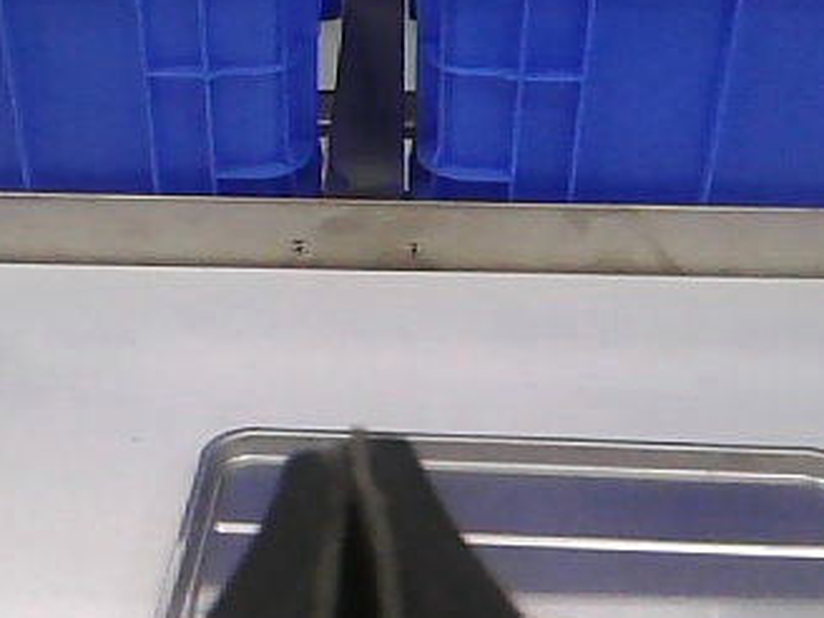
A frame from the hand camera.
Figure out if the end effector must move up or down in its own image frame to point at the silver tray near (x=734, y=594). down
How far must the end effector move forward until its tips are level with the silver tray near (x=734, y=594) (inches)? approx. 8.4 inches
